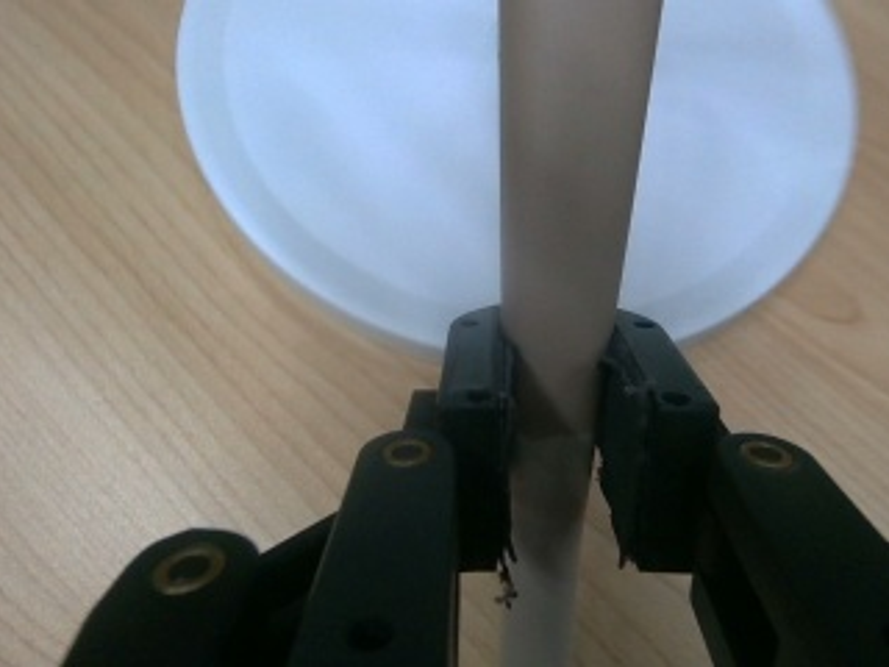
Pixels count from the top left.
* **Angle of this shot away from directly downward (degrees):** 19 degrees
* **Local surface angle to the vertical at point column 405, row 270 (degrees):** 86 degrees
